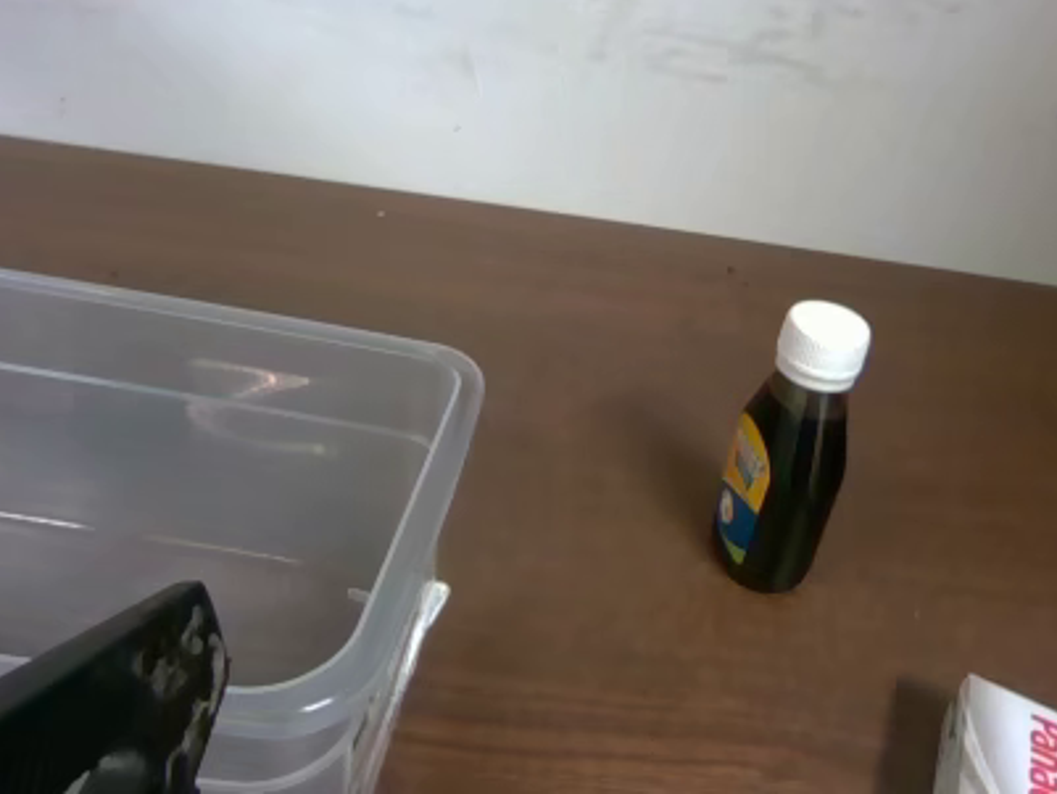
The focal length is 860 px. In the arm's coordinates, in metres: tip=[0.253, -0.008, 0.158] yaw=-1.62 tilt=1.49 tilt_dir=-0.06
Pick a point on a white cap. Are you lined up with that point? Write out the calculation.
White cap: pixel (828, 333)
Spot straight below the gripper: below the image
Gap right in the image ≈ 0.075 m
Gap up in the image ≈ 0.189 m
Image right, in the arm's axes = (cos(yaw), sin(yaw)) = (cos(-1.62), sin(-1.62)) = (-0.049, -0.999)
Image up, in the arm's axes = (-sin(yaw), cos(yaw)) = (0.999, -0.049)
Move = gap right * image right + gap up * image up = 0.075 * (-0.049, -0.999) + 0.189 * (0.999, -0.049) = (0.185, -0.084) m
New position = tip + move = (0.253, -0.008) + (0.185, -0.084) = (0.438, -0.092) m
Length of the move = sqrt(0.185^2 + (-0.084)^2) = 0.203 m
Lined up (within 0.02 m)? 0.203 >= 0.02, so no
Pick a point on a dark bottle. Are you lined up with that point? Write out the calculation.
Dark bottle: pixel (786, 455)
Spot straight below the gripper: below the image
Gap right in the image ≈ 0.070 m
Gap up in the image ≈ 0.180 m
Image right, in the arm's axes = (cos(yaw), sin(yaw)) = (cos(-1.62), sin(-1.62)) = (-0.049, -0.999)
Image up, in the arm's axes = (-sin(yaw), cos(yaw)) = (0.999, -0.049)
Move = gap right * image right + gap up * image up = 0.070 * (-0.049, -0.999) + 0.180 * (0.999, -0.049) = (0.176, -0.079) m
New position = tip + move = (0.253, -0.008) + (0.176, -0.079) = (0.429, -0.087) m
Length of the move = sqrt(0.176^2 + (-0.079)^2) = 0.193 m
Lined up (within 0.02 m)? 0.193 >= 0.02, so no
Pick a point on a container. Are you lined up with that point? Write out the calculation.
Container: pixel (83, 441)
Spot straight below the gripper: below the image
Gap right in the image ≈ -0.177 m
Gap up in the image ≈ 0.171 m
Image right, in the arm's axes = (cos(yaw), sin(yaw)) = (cos(-1.62), sin(-1.62)) = (-0.049, -0.999)
Image up, in the arm's axes = (-sin(yaw), cos(yaw)) = (0.999, -0.049)
Move = gap right * image right + gap up * image up = -0.177 * (-0.049, -0.999) + 0.171 * (0.999, -0.049) = (0.180, 0.168) m
New position = tip + move = (0.253, -0.008) + (0.180, 0.168) = (0.433, 0.160) m
Length of the move = sqrt(0.180^2 + 0.168^2) = 0.246 m
Lined up (within 0.02 m)? 0.246 >= 0.02, so no
